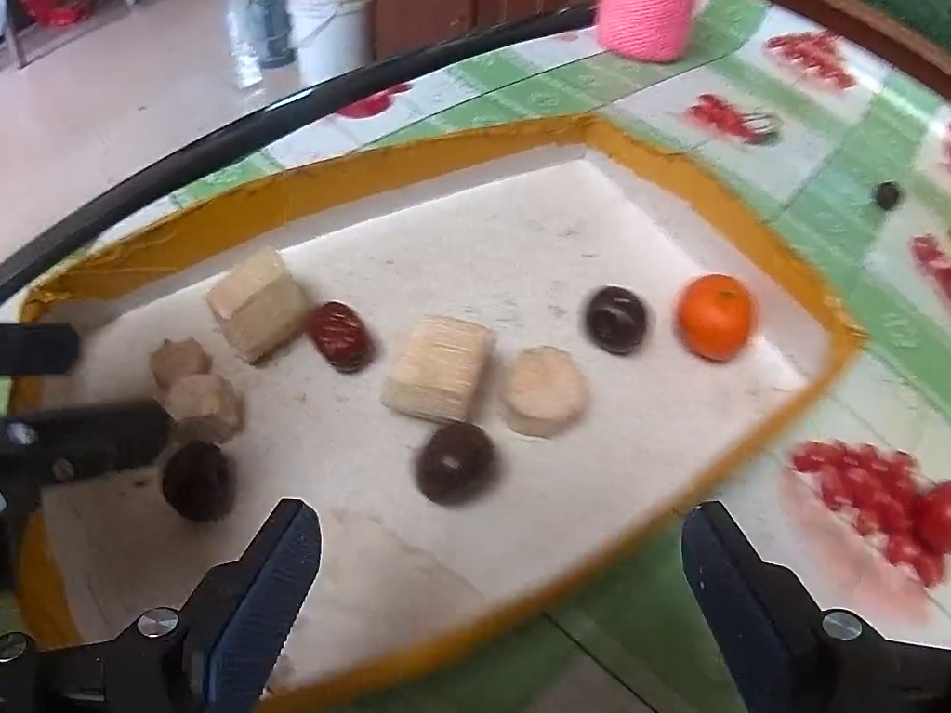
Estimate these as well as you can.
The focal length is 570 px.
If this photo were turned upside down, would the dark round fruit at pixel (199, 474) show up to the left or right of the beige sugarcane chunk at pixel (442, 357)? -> right
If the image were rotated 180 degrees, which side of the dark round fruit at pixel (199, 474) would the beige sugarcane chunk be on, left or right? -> left
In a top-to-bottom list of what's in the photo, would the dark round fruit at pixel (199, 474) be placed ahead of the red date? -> no
